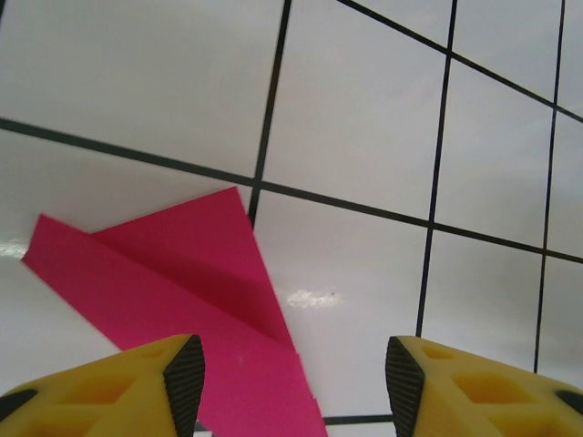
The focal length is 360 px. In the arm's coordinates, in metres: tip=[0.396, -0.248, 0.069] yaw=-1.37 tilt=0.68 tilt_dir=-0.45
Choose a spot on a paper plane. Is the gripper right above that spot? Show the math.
Paper plane: pixel (182, 300)
Going straight down, the gripper lands at: (230, 312)
Offset right in the picture ≈ -0.019 m
Offset up in the picture ≈ 0.006 m
Picture right, in the arm's axes = (cos(yaw), sin(yaw)) = (cos(-1.37), sin(-1.37)) = (0.199, -0.980)
Picture up, in the arm's axes = (-sin(yaw), cos(yaw)) = (0.980, 0.199)
Move = offset right · picture right + offset up · picture up = -0.019 · (0.199, -0.980) + 0.006 · (0.980, 0.199) = (0.002, 0.020) m
Goal = tip + move = (0.396, -0.248) + (0.002, 0.020) = (0.398, -0.228) m
Distance to move = √(0.002² + 0.020²) = 0.02010 m
Lined up (within 0.02 m)? 0.02010 ≥ 0.02, so no
